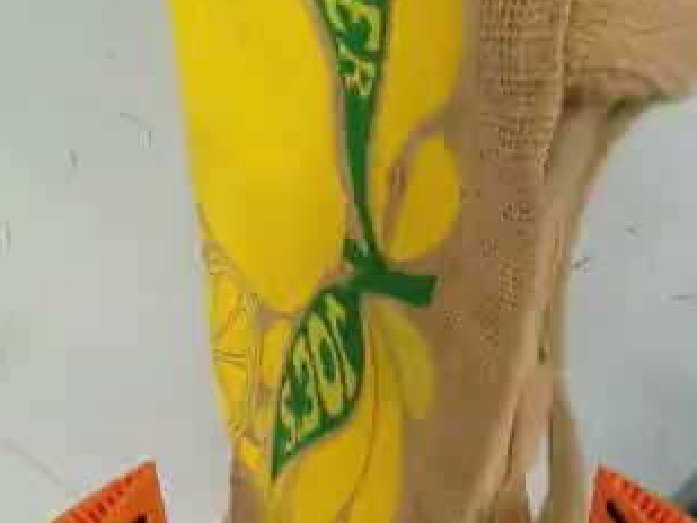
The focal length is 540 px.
The scene depth at point (x=628, y=348) is 441 mm.
Taking depth into account, point (x=391, y=167) and point (x=416, y=355) are 54 mm apart.
Seen from the camera, of point (x=416, y=355) and point (x=328, y=506) the further one is point (x=328, y=506).
Point (x=328, y=122) sits 193 mm from the camera.
The scene depth at point (x=391, y=167) is 158 mm.
Measured from the camera, point (x=431, y=95) is 134 mm away.
